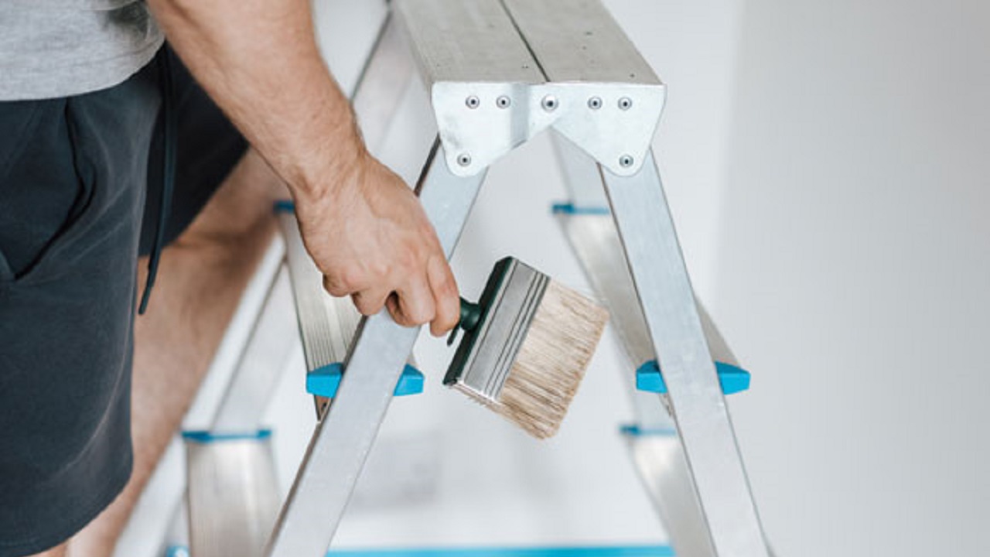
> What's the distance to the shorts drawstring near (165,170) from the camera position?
Looks like 54.9 inches.
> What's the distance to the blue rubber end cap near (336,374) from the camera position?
Looks like 47.1 inches.
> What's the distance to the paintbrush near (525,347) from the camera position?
Looks like 48.7 inches.
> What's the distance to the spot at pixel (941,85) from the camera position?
Looks like 52.8 inches.
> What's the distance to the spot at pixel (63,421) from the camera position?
Looks like 50.0 inches.
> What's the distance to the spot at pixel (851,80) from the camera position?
Looks like 59.6 inches.
